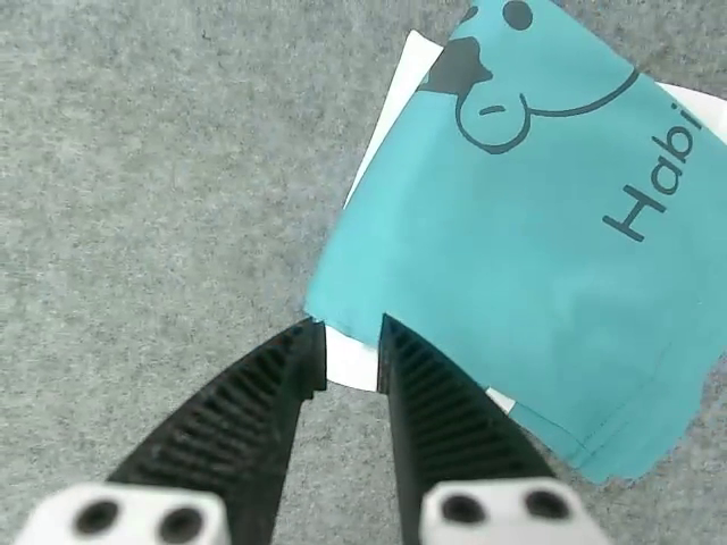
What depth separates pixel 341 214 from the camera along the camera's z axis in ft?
0.758

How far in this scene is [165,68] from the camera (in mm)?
219

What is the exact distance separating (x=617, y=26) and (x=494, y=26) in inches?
2.10

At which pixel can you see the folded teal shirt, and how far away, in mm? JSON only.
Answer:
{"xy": [535, 262], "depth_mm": 238}

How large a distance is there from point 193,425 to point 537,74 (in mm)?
200

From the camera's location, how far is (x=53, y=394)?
0.249 metres

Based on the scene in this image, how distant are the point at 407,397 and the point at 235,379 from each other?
0.119ft

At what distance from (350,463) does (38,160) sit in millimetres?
202

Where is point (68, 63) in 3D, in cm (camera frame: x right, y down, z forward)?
(-12.9, -8.9, 21.8)

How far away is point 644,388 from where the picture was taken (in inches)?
10.02

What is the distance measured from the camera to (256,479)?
0.086m

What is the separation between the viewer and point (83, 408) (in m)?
0.251

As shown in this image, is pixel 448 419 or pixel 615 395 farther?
pixel 615 395

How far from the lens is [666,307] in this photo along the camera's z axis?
9.67 inches

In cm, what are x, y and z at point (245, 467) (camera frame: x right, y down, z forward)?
(-2.1, 3.2, 8.6)

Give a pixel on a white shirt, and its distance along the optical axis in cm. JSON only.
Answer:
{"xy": [408, 91], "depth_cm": 21.9}

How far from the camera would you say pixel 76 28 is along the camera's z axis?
0.215m

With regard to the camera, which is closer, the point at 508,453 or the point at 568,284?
the point at 508,453
